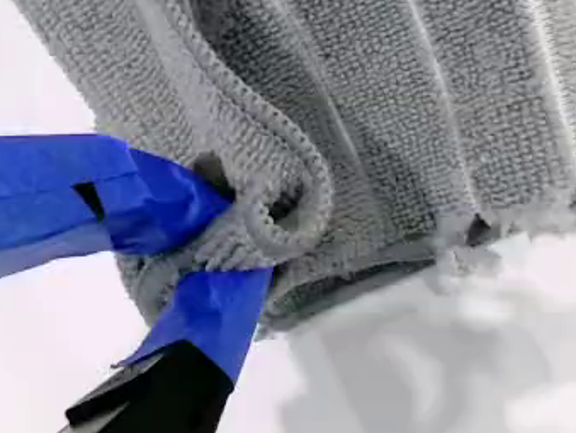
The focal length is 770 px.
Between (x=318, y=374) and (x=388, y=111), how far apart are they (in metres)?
0.081

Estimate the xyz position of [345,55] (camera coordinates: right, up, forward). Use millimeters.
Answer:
(11, 31, 143)

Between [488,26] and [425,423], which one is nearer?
[488,26]

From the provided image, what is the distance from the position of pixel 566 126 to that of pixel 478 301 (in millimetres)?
53

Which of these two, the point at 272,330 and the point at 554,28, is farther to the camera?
the point at 272,330

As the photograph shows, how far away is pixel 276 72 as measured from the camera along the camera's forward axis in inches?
5.79

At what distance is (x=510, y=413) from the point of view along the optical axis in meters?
0.178

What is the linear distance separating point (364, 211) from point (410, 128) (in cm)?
2.0

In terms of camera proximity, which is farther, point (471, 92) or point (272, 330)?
point (272, 330)

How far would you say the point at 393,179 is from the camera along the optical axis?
5.93 inches

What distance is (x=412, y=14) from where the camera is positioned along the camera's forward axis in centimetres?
13.7

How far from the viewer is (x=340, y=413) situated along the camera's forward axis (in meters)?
0.198

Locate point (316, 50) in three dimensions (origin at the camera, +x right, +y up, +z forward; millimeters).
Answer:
(5, 32, 144)

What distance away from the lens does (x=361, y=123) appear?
0.486 ft

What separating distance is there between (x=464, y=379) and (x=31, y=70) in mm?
156

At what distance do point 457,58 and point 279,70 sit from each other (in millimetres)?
34

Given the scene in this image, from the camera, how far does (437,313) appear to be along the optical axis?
18.0cm

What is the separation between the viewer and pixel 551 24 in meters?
0.134

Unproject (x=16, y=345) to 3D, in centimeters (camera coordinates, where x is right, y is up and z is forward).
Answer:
(-8.5, -4.0, 25.0)

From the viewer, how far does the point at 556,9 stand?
135 millimetres

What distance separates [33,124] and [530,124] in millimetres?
161
